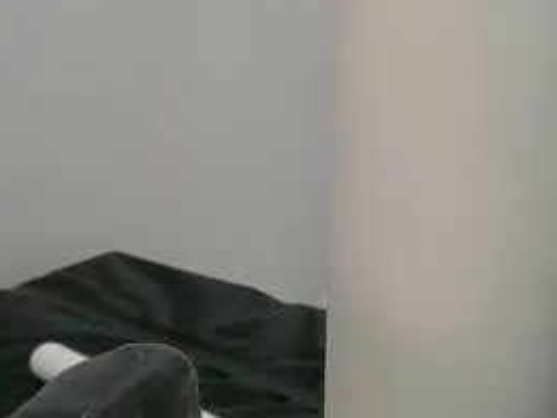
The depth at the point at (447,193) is 3.7 inches.
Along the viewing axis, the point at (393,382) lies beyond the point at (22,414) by 0.9 inches.
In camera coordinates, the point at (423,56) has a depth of 3.6 inches.
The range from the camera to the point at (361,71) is 3.8 inches.
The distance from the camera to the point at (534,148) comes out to 3.7 inches.
